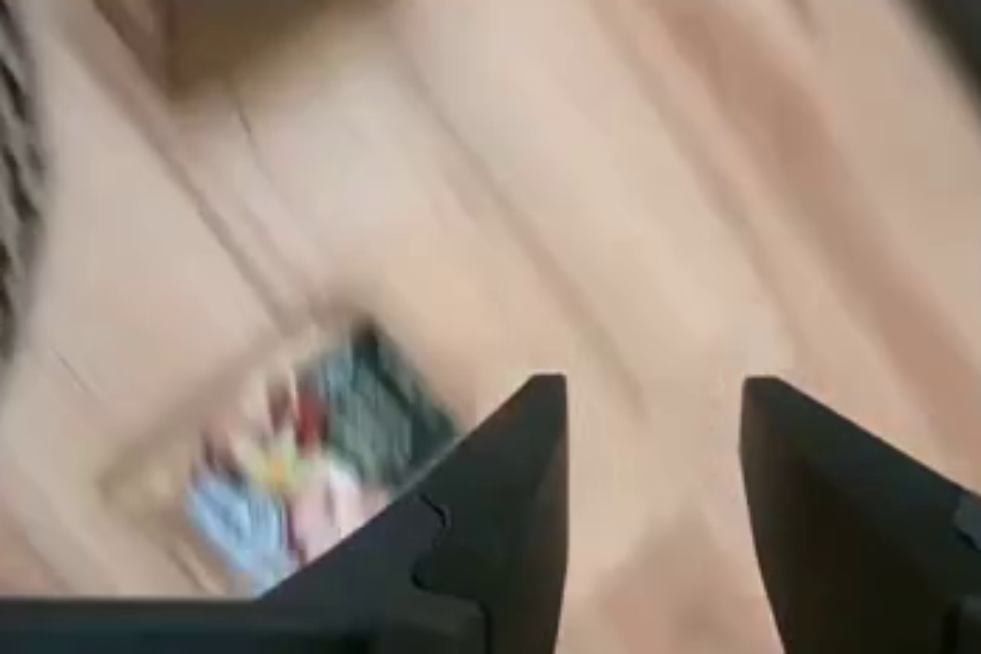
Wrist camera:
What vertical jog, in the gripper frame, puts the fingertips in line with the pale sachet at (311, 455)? Down by 3.3 in
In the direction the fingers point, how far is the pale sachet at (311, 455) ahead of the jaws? About 4.5 in
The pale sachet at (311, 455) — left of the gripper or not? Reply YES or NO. YES
